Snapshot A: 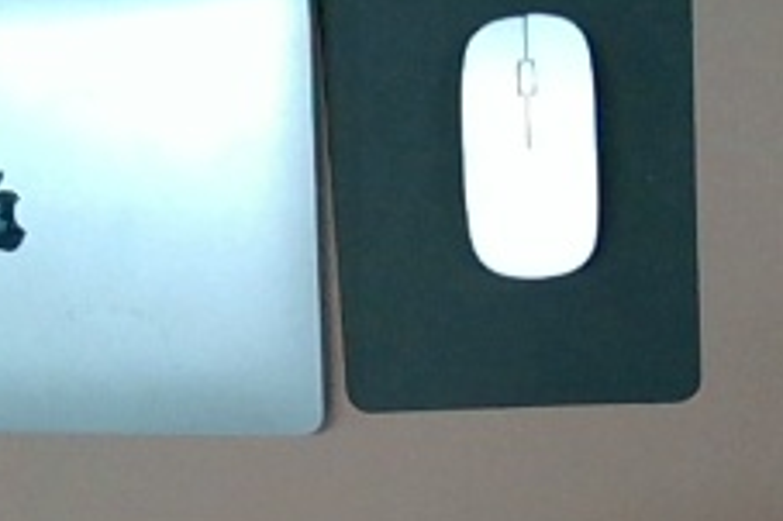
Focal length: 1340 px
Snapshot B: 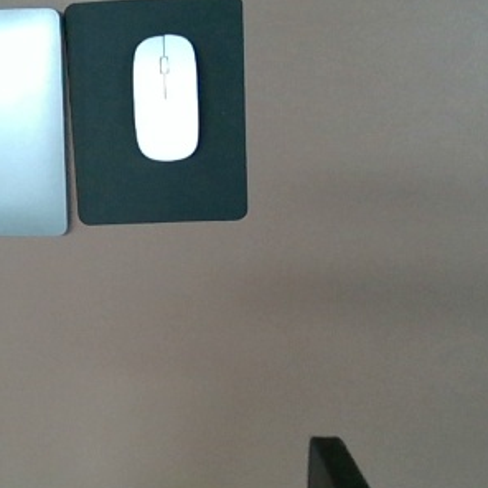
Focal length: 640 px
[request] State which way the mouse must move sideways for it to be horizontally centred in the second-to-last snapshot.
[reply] left
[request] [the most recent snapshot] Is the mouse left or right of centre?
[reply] left
